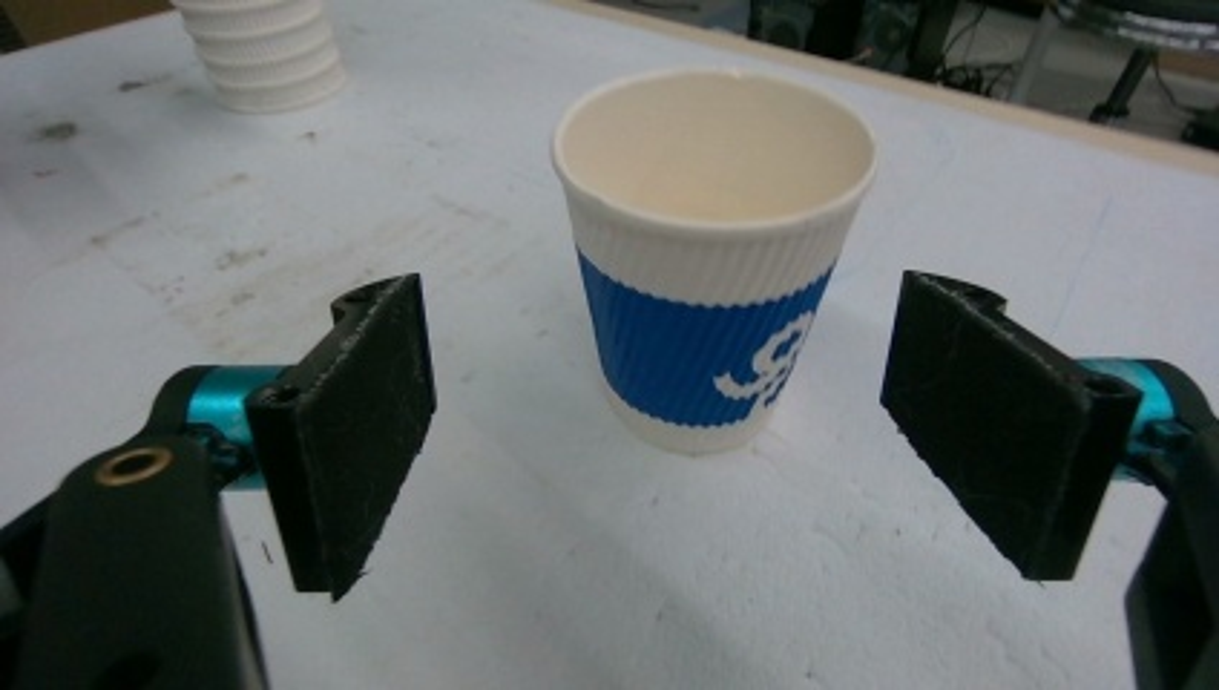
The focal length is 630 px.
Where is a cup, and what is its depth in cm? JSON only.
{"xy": [717, 162], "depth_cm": 18.4}
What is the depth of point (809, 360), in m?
0.22
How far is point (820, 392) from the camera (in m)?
0.21
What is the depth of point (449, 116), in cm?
36.7
